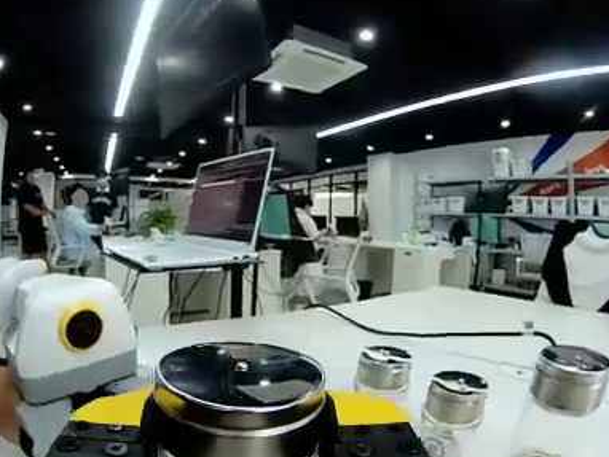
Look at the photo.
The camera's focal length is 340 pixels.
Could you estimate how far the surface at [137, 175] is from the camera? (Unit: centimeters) 509.3 centimeters.
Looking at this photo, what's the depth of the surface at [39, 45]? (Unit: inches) 89.8 inches.
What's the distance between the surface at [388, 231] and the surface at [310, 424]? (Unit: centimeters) 565.5 centimeters.
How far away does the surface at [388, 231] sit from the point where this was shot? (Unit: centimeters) 556.0 centimeters.
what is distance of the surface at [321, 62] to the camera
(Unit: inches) 116.8 inches.
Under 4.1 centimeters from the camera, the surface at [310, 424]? No.
